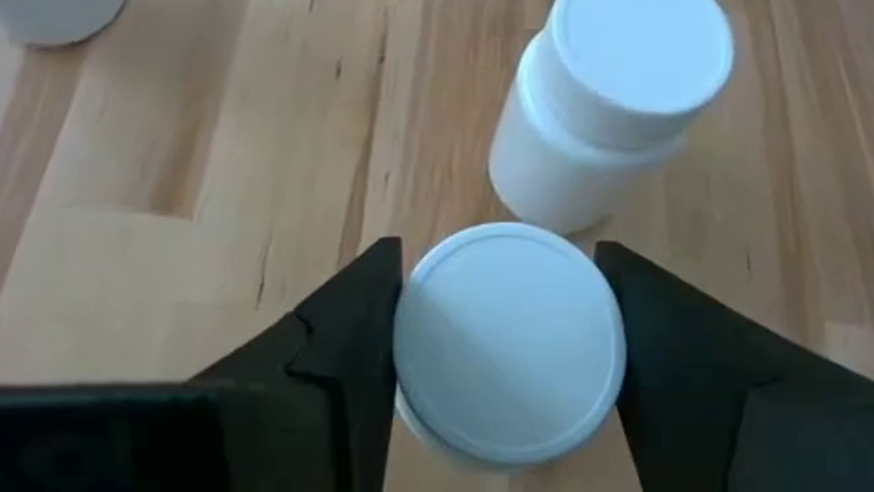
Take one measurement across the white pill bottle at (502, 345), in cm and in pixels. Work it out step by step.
Real size ≈ 3.4 cm
Endpoints: (393, 345), (625, 345)
Apparent size = 625 − 393 = 232 px
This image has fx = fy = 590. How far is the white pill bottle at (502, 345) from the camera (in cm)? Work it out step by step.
Distance = focal length × real size / apparent size = 590 × 3.4 / 232 = 8.6 cm
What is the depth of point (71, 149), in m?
0.166
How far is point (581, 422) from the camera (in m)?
0.083
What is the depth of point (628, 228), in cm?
16.9
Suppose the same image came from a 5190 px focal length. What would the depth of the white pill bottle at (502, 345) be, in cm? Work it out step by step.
Distance = focal length × real size / apparent size = 5190 × 3.4 / 232 = 76.1 cm
